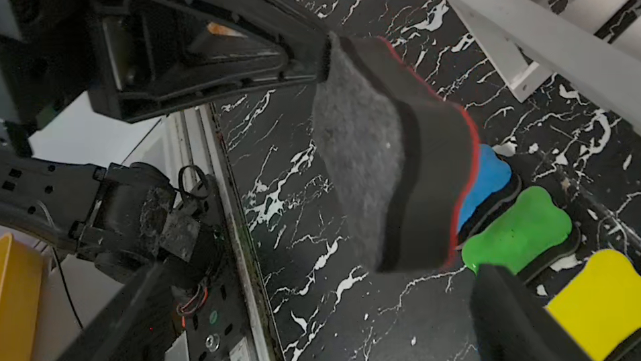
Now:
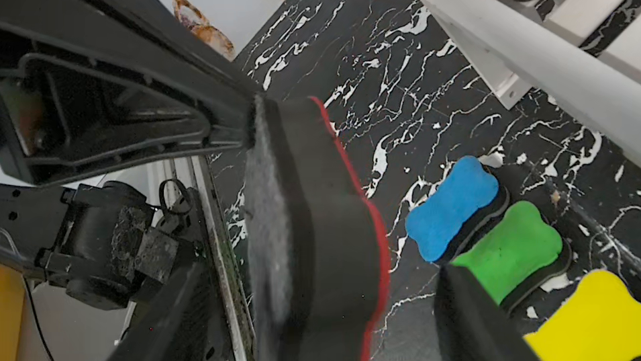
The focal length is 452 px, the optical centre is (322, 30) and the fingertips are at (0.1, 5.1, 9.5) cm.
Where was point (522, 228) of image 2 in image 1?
[534, 211]
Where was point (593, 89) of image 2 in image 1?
[609, 70]
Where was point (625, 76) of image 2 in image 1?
[637, 60]
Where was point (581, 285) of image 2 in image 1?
[589, 264]
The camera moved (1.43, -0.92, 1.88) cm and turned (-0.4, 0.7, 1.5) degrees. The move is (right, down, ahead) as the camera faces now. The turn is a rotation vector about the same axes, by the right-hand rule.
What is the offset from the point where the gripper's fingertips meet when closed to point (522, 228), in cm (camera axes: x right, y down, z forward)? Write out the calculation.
Same point in image 1: (534, 211)
Lens distortion: small
Corrected for the turn = (534, 211) rotated by (0.4, -0.7, -1.5) degrees = (531, 201)
Shift in y = 201 − 228 = -27 px
Pixels from centre = 201 − 30 = 171 px
Depth = (focal length × move down − pixels from centre × move ahead) ÷ shift = (452 × (-0.92) − 171 × 1.88) ÷ (-27) = (-415.84 − 321.48) ÷ (-27) = -737.32 ÷ (-27) = 27.3 cm
Right of the camera ≈ 12.1 cm
Down from the camera ≈ 11.1 cm
From the fingertips = (right, down, depth) − fingertips = (12.1, 11.1, 27.3) − (0.1, 5.1, 9.5) = (12.0, 6.0, 17.8) cm
Between the fingers? no
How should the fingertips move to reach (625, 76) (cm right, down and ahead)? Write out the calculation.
Same point in image 1: (637, 60)
Lens distortion: small
Corrected for the turn = (637, 60) rotated by (0.4, -0.7, -1.5) degrees = (629, 48)
Shift in y = 48 − 76 = -28 px
Pixels from centre = 48 − 30 = 18 px
Depth = (focal length × move down − pixels from centre × move ahead) ÷ shift = (452 × (-0.92) − 18 × 1.88) ÷ (-28) = (-415.84 − 33.84) ÷ (-28) = -449.68 ÷ (-28) = 16.1 cm
Right of the camera = (x − centre x) × depth ÷ focal length = (625 − 322) × 16.1 ÷ 452 = 10.8 cm
Down from the camera = (y − centre y) × depth ÷ focal length = (76 − 30) × 16.1 ÷ 452 = 1.6 cm
From the fingertips = (right, down, depth) − fingertips = (10.8, 1.6, 16.1) − (0.1, 5.1, 9.5) = (10.7, -3.5, 6.6) cm
Between the fingers? no
